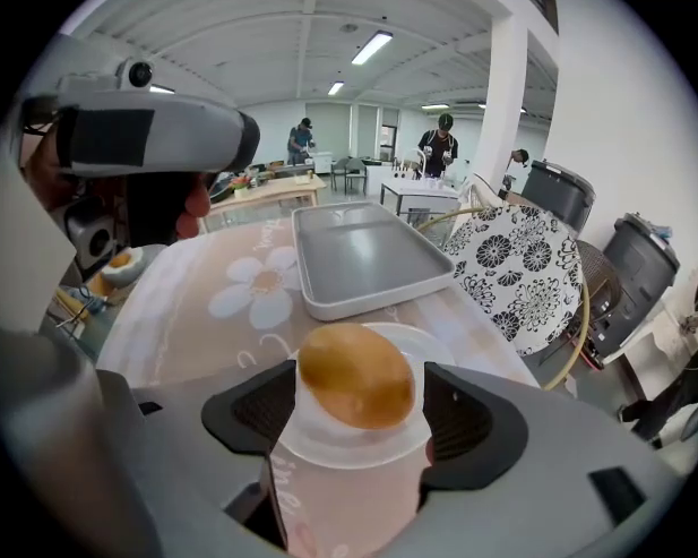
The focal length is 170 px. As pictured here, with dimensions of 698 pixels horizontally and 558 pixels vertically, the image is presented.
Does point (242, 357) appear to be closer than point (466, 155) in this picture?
Yes

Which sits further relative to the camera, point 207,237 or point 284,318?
point 207,237

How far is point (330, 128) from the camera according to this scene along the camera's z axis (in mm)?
4301

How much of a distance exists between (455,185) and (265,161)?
6037mm

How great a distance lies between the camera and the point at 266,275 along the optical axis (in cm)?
25.3

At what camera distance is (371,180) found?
361.5cm

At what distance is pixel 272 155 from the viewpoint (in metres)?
4.459

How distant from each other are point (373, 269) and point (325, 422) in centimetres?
20.0

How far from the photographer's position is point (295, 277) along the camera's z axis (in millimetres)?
249

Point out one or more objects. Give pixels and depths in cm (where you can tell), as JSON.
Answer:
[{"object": "plate", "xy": [427, 337], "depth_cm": 16.4}, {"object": "bun", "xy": [354, 376]}]

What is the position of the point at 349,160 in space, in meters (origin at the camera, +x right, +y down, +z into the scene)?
(-0.008, -2.633, 3.348)

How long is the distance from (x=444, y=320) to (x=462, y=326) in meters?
0.025

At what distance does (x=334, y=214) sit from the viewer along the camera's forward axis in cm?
38.6

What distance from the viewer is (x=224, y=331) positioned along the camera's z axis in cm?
17.7

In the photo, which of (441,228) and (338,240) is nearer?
(338,240)

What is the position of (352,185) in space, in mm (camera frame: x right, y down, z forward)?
(81, -2396, 4040)

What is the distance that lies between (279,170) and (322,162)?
276.6 centimetres

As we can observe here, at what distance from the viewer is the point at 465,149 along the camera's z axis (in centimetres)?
384.7
